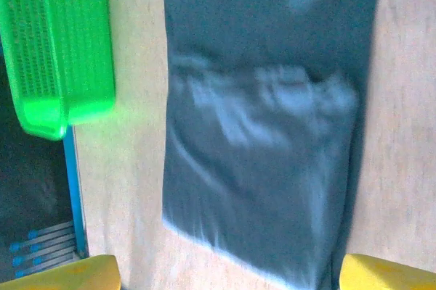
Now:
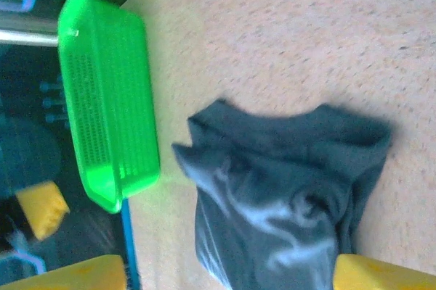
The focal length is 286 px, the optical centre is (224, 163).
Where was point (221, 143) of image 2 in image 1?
[194, 40]
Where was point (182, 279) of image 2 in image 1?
[137, 223]
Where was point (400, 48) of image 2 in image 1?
out of view
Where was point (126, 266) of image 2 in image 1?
[69, 225]
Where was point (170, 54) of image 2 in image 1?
out of view
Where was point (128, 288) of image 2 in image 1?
[73, 248]
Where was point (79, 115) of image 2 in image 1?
[14, 33]
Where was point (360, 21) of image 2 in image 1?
out of view
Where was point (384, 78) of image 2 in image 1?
out of view
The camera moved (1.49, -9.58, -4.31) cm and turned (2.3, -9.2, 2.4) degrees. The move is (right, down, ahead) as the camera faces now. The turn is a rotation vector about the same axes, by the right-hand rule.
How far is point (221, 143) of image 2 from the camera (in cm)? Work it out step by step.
Same point in image 1: (194, 40)
Lens distortion: small
Corrected for the turn = (194, 40) rotated by (-2.3, 9.2, -2.4) degrees = (235, 54)
Disparity in y = 54 - 143 = -89 px
Pixels from centre = 54 - 163 = -109 px
Depth = (focal length * move down - pixels from centre * move ahead) / disparity = (286 * (-9.58) - (-109) * (-4.31)) / (-89) = (-2739.88 - 469.79) / (-89) = -3209.67 / (-89) = 36.1 cm
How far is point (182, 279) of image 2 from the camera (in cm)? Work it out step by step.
Same point in image 1: (137, 223)
Lens distortion: small
Corrected for the turn = (137, 223) rotated by (-2.3, 9.2, -2.4) degrees = (187, 235)
Disparity in y = 235 - 279 = -44 px
Pixels from centre = 235 - 163 = 72 px
Depth = (focal length * move down - pixels from centre * move ahead) / disparity = (286 * (-9.58) - 72 * (-4.31)) / (-44) = (-2739.88 - (-310.32)) / (-44) = -2429.56 / (-44) = 55.2 cm
